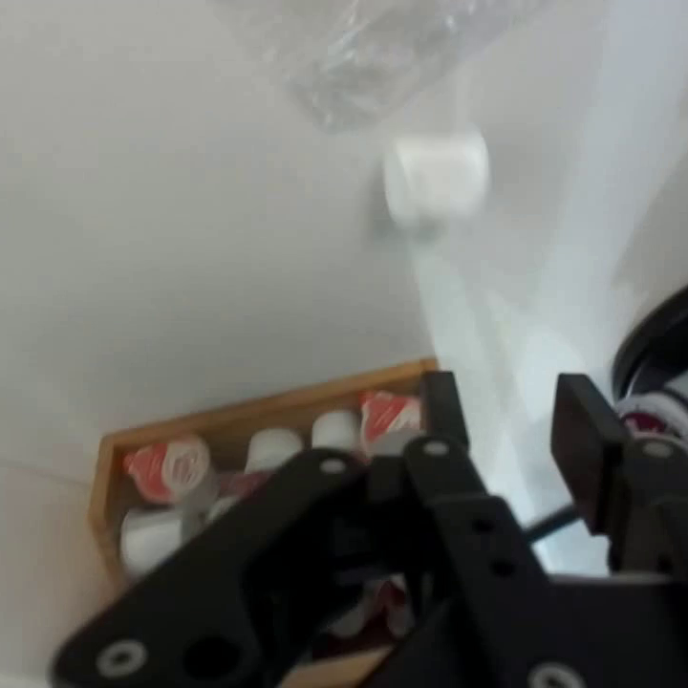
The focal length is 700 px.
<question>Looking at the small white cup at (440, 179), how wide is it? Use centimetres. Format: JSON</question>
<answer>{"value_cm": 4.0}</answer>
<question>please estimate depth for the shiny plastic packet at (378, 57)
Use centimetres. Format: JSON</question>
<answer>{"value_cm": 22.3}</answer>
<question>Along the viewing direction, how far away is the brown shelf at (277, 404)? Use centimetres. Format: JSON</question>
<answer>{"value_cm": 33.4}</answer>
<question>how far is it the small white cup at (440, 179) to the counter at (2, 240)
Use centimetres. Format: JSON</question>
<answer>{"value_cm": 16.1}</answer>
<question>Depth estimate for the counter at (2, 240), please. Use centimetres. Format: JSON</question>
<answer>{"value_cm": 25.5}</answer>
